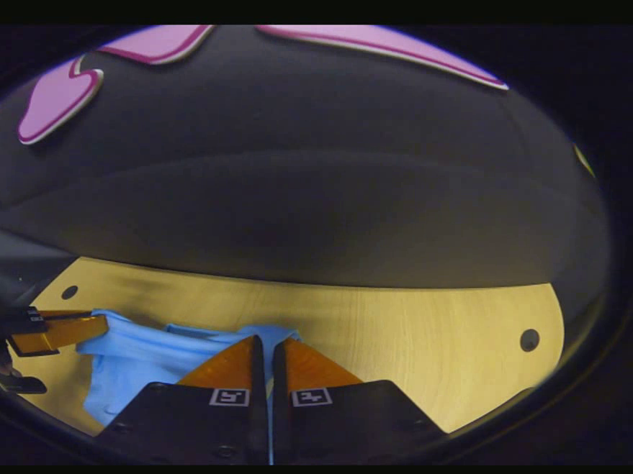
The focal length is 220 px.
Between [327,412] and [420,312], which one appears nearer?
[327,412]

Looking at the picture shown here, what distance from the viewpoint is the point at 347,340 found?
238 millimetres

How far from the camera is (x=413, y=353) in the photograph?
0.701 ft

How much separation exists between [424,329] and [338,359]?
132mm

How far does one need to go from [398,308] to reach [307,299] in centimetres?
13.7

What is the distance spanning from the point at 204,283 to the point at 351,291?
236mm

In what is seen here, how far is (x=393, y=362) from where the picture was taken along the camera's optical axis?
206 millimetres

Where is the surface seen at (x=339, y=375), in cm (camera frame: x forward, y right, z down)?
(8.4, 1.6, 7.5)

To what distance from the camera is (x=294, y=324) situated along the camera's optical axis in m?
0.261

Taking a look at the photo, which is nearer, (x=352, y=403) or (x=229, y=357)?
(x=352, y=403)

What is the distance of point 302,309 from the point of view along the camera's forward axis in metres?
0.284

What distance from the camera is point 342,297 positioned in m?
0.302

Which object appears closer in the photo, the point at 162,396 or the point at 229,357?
the point at 162,396

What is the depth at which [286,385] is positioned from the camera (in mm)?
74

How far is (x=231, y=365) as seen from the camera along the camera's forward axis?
0.284ft

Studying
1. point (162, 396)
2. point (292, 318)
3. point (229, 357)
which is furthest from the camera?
point (292, 318)

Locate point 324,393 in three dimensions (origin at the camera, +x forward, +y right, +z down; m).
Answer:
(0.064, 0.008, 0.069)

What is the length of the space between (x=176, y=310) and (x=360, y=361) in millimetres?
279

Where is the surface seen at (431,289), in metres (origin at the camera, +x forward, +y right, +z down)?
(0.311, 0.199, 0.089)

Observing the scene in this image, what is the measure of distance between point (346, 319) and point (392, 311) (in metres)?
0.070

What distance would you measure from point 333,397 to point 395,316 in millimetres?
238

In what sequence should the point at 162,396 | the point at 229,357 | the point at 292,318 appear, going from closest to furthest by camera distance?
the point at 162,396, the point at 229,357, the point at 292,318

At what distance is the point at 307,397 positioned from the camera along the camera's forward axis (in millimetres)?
61
